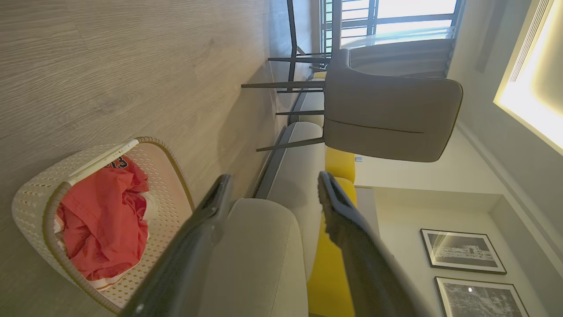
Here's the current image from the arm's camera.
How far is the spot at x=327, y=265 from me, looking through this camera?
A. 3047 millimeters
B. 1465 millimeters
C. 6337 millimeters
B

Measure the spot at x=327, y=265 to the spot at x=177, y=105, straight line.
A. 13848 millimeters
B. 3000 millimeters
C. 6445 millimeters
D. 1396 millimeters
D

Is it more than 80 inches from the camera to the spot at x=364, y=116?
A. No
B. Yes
A

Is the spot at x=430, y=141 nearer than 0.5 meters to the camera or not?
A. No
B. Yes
A

